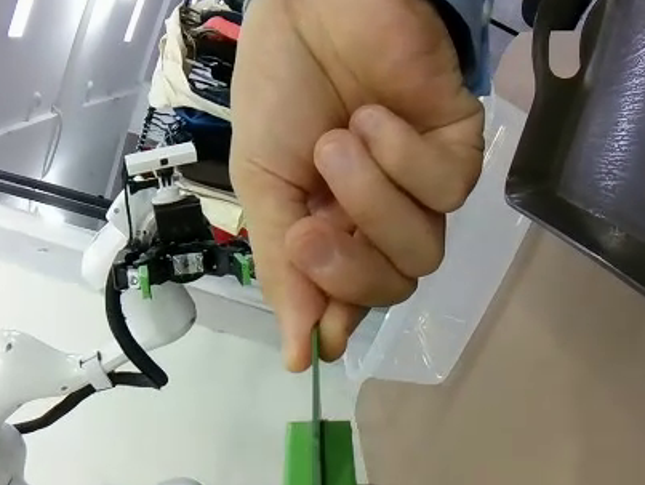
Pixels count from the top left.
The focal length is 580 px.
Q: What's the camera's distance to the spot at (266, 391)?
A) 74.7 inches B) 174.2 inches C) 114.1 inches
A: A
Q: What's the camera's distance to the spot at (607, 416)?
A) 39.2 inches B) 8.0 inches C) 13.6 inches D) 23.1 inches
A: C
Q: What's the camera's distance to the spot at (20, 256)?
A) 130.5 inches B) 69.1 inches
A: B
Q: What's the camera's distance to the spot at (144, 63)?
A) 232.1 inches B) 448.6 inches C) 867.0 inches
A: A
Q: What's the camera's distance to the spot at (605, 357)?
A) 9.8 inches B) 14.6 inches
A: B
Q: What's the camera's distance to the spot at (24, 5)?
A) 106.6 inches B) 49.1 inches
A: A
